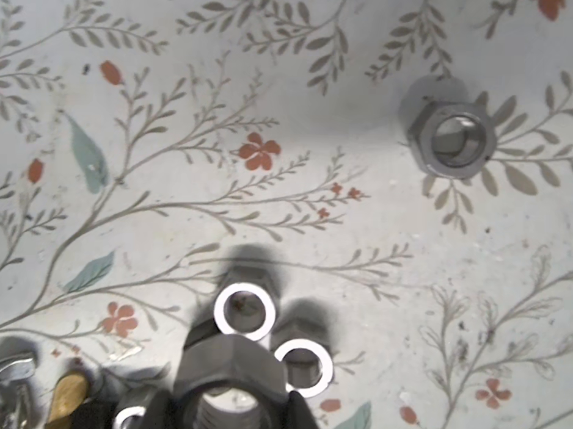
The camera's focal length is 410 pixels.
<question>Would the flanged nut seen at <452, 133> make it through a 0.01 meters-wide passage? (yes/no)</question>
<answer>no</answer>
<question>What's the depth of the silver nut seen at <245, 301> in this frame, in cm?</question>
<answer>16.8</answer>
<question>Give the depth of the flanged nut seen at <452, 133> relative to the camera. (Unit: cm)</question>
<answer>14.6</answer>
